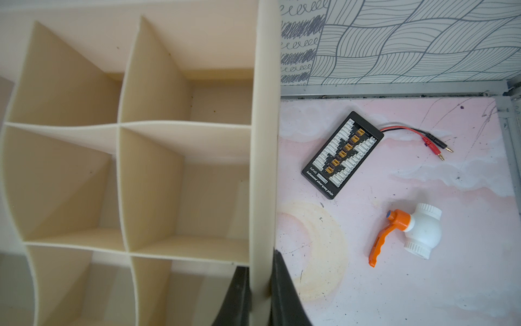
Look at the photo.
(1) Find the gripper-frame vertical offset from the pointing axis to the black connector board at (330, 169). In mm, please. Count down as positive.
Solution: 67
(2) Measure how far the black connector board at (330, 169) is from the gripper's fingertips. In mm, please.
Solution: 259
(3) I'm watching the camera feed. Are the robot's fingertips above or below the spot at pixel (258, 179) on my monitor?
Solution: below
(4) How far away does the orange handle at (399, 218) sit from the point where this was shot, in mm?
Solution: 288
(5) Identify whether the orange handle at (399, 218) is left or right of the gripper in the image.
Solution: right
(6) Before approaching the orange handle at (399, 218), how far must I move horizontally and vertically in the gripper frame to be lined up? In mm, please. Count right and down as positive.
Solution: 221, 117
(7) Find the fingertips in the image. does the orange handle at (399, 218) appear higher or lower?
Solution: higher
